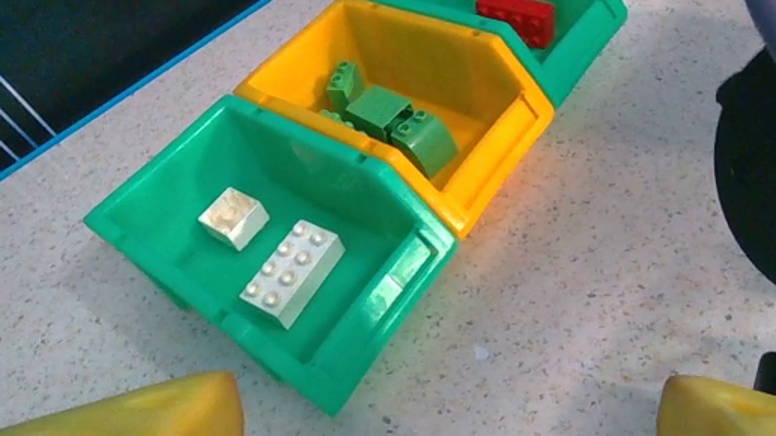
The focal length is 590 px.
Along where the gripper points, the separation between its tips and the yellow bin at pixel (486,146) is 276 millimeters.
Relative to the end effector, the yellow bin at pixel (486,146) falls on the right.
The green bin at pixel (590,20) is located 394 millimeters from the end effector's fingertips.
